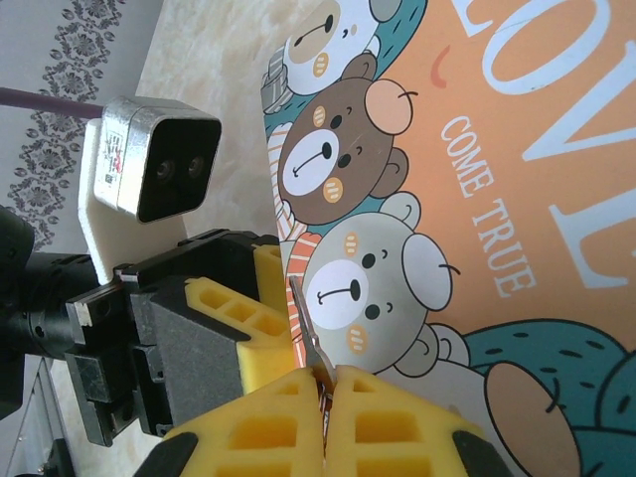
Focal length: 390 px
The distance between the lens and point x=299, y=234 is 13.0 centimeters.
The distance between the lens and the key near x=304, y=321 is 11.2 centimeters.
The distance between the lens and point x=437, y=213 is 9.3 centimeters.
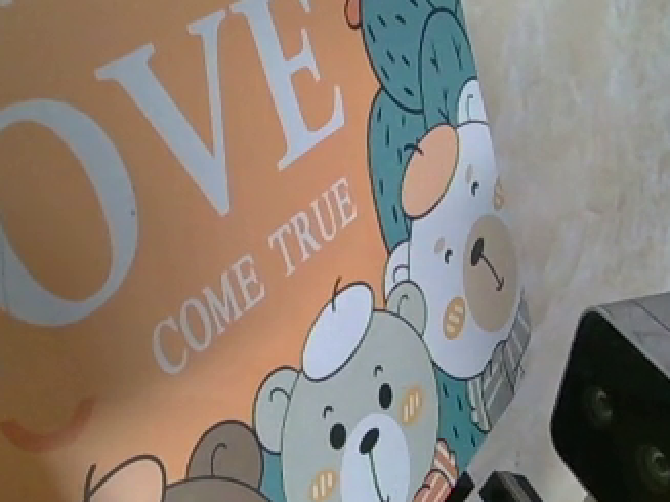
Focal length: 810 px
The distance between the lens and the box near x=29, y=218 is 8.7 centimeters.
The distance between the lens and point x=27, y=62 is 8.5 centimeters.
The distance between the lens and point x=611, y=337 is 16.7 centimeters.
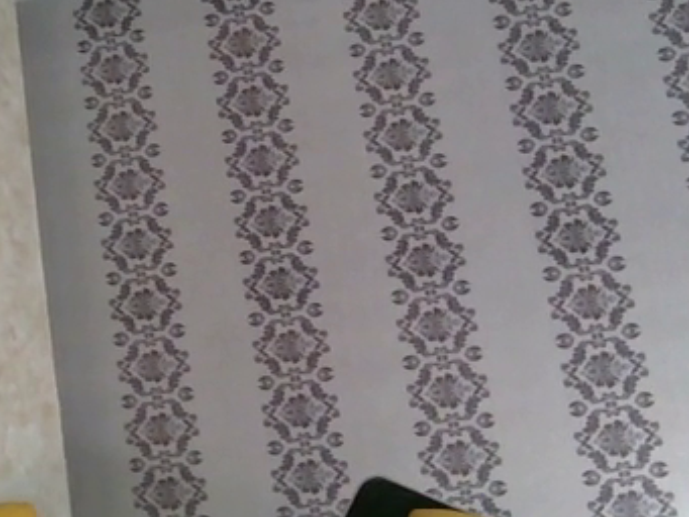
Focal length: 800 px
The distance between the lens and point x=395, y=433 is 73.3 centimeters.
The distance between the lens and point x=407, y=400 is 73.6 centimeters.
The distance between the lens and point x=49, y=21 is 78.0 centimeters.
